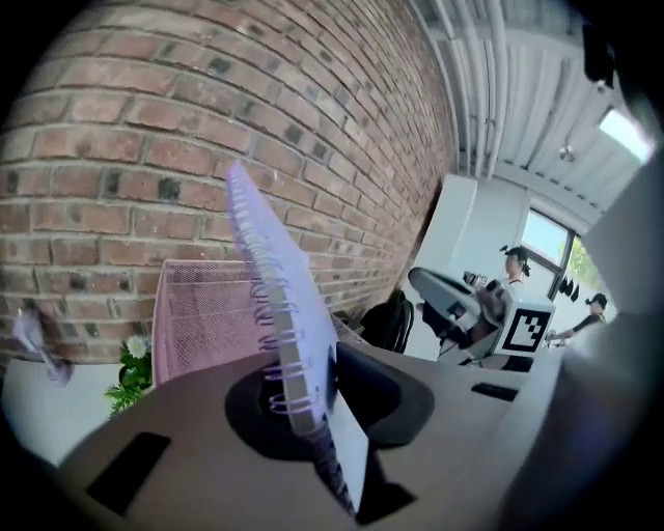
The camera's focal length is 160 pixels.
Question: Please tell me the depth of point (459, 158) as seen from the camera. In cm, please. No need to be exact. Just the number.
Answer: 149

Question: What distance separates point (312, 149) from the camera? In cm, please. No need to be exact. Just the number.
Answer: 32

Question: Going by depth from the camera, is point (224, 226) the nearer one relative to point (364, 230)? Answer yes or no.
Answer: yes

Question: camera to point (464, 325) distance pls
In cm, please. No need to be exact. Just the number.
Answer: 15

